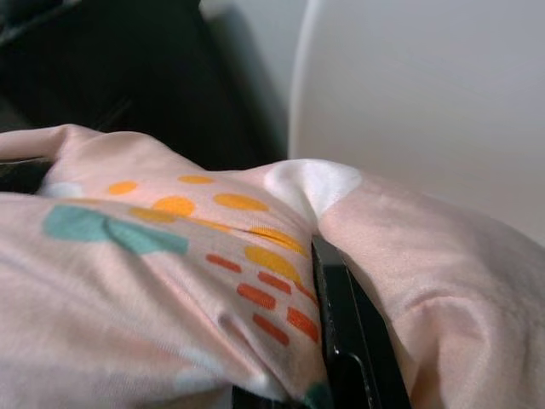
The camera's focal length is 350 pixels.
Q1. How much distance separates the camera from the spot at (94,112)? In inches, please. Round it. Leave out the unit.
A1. 17

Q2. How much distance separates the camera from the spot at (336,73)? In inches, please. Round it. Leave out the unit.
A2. 14

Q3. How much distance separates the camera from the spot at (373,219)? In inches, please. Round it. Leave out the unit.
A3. 4

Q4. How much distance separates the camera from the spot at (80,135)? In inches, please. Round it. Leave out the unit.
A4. 6

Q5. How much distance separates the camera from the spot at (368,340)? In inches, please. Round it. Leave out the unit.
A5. 3

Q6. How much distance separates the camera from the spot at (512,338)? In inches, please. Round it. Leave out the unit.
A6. 3

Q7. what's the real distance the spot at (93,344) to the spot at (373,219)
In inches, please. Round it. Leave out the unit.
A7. 3

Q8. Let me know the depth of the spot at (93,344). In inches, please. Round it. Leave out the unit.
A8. 2

